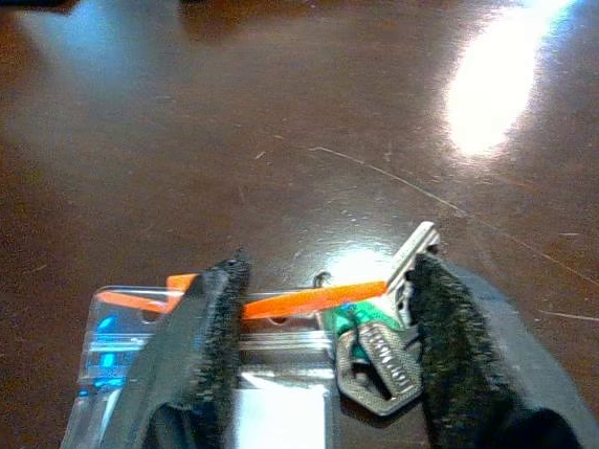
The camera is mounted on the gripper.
Give an estimate of the distance between the orange strap at <311, 300> and the spot at pixel <452, 249>.
Answer: 1.7 inches
How far from the camera would you say the orange strap at <311, 300> is?
Answer: 4.4 inches
how far away is the spot at pixel <36, 329> from the spot at pixel <350, 260>
Answer: 3.4 inches
In this picture, how far from the camera is the spot at pixel <350, 260>?
Answer: 4.8 inches
What distance is the spot at pixel <452, 249> from the camera at?
Answer: 4.8 inches
Estimate depth: the spot at pixel <246, 26>.
Answer: 9.5 inches
How far off is the spot at pixel <123, 217> from whoever took this picture?
Answer: 5.3 inches
